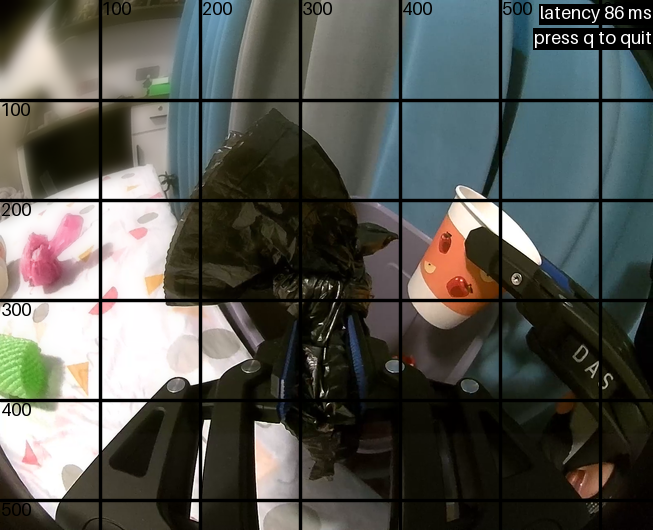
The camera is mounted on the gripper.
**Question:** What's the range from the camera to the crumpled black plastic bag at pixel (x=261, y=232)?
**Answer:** 8.1 centimeters from the camera.

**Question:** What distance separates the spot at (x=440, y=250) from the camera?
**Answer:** It's 12.5 centimeters away.

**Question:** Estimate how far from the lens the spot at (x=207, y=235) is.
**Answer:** Roughly 7.4 centimeters.

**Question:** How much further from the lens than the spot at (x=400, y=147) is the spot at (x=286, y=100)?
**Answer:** Roughly 4.5 centimeters farther from the camera.

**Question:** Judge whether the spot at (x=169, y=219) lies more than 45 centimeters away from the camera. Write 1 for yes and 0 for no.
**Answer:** 0

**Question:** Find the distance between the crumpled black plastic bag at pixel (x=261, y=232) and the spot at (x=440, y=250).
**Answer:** ~9.5 centimeters

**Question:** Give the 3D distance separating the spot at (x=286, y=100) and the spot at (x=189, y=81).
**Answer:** I get 58.5 centimeters.

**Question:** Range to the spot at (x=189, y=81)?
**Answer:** 57.3 centimeters from the camera.

